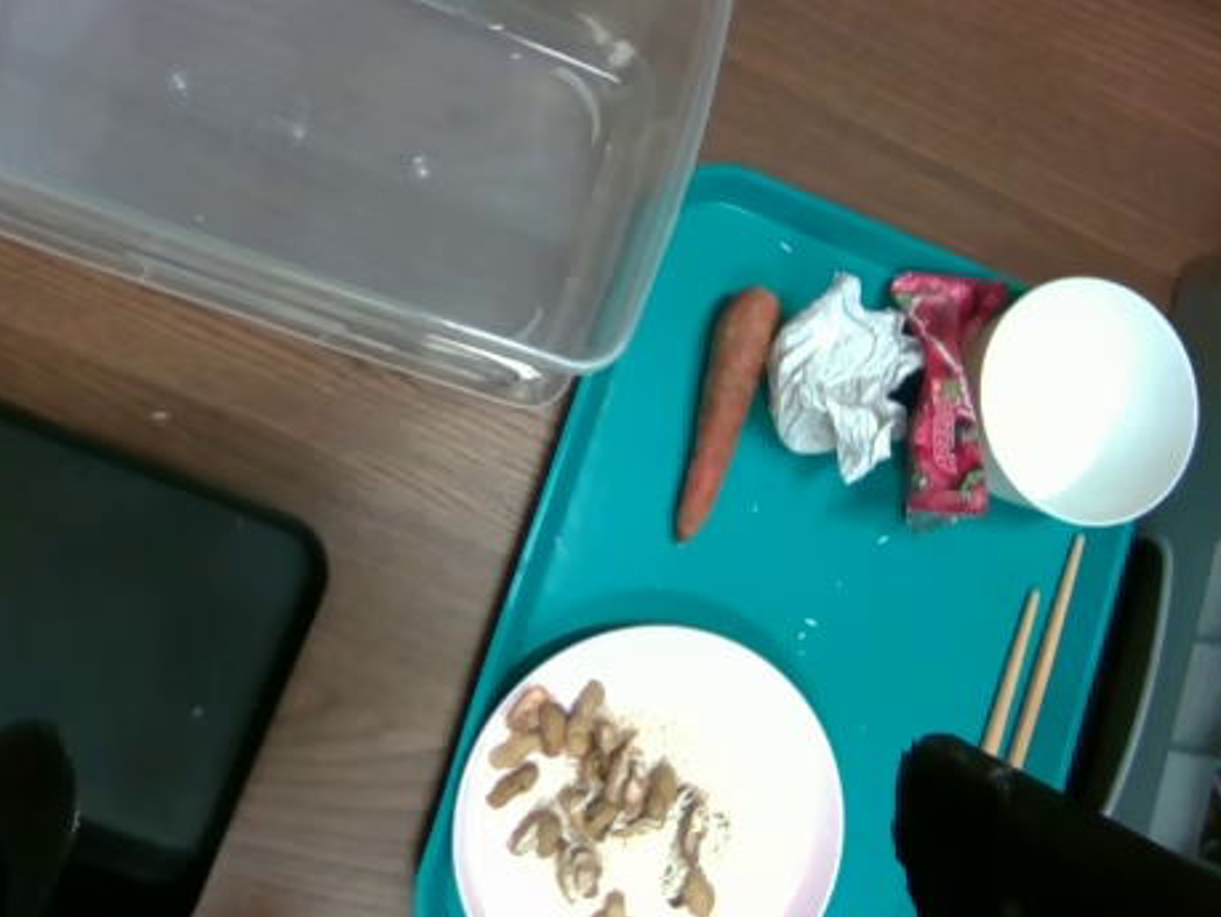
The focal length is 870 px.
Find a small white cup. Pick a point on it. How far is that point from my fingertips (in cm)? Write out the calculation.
Where the fingertips would meet: pixel (478, 767), depth ~ 9.5 cm
Small white cup: pixel (1081, 374), depth ~ 43.2 cm
Forward = object depth - fingertip depth = 43.2 - 9.5 = 33.7 cm
Right of the fingertips ~ 30.0 cm
Down from the fingertips ~ -7.7 cm
Straight-line distance = sqrt(forward**2 + right**2 + down**2) = sqrt(33.7**2 + 30.0**2 + (-7.7)**2) = 45.8 cm
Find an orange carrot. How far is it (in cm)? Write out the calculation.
Location: (747, 321)
Edges: (694, 535), (756, 289)
Size in the image = sqrt((756 - 694)**2 + (535 - 289)**2) = 254 px
True size ~ 12.1 cm
Depth = focal length * true size / size in the image = 870 * 12.1 / 254 = 41.4 cm
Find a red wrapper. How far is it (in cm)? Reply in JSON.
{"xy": [950, 302], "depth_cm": 42.7}
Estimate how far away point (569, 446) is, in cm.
41.5
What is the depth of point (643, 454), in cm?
42.6
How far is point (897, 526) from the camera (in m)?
0.445
